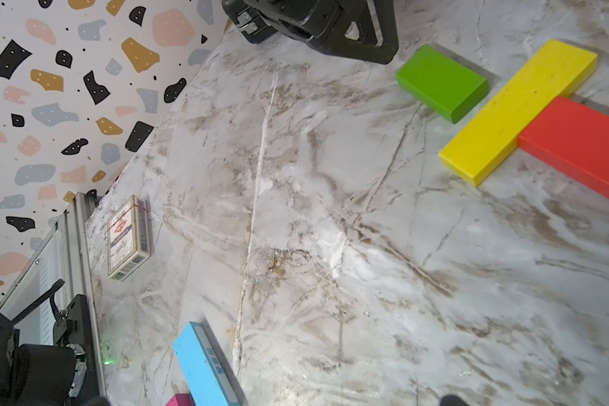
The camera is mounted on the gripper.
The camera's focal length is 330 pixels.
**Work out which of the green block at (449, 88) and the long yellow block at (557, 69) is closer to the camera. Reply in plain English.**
From the camera's viewpoint, the closer of the green block at (449, 88) and the long yellow block at (557, 69) is the long yellow block.

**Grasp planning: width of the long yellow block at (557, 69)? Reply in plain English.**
The span of the long yellow block at (557, 69) from edge to edge is 2.7 centimetres.

